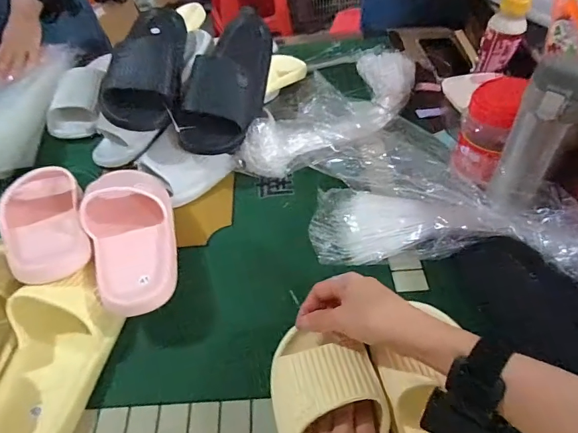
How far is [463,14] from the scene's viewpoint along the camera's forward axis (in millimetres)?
856

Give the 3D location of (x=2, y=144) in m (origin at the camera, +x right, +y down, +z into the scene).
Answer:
(-0.485, -0.122, 0.695)

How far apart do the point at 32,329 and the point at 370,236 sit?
0.40 meters

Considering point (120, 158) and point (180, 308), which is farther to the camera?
point (120, 158)

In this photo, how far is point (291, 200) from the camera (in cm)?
60.1

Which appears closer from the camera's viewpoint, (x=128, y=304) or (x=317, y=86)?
(x=128, y=304)

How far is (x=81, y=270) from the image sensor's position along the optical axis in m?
0.48

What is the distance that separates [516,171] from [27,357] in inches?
22.67

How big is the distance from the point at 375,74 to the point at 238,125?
0.29 meters

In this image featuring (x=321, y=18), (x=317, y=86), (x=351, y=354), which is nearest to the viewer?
(x=351, y=354)

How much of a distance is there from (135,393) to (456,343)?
0.32 m

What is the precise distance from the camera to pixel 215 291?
1.661 feet

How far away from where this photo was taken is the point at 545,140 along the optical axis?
433 millimetres

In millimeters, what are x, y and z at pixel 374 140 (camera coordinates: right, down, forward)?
(137, -122, 659)

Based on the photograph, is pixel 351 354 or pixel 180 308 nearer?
pixel 351 354

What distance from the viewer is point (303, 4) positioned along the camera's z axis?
236.1 cm

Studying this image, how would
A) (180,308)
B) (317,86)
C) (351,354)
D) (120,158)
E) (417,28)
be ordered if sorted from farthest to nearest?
(417,28) > (317,86) > (120,158) > (180,308) > (351,354)

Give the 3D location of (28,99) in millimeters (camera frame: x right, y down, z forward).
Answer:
(-466, -209, 734)

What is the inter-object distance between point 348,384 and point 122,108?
47.1cm

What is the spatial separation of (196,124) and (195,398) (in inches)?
14.62

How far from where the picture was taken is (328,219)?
521 mm

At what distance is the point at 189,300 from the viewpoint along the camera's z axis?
1.625ft

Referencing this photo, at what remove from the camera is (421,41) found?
847 millimetres
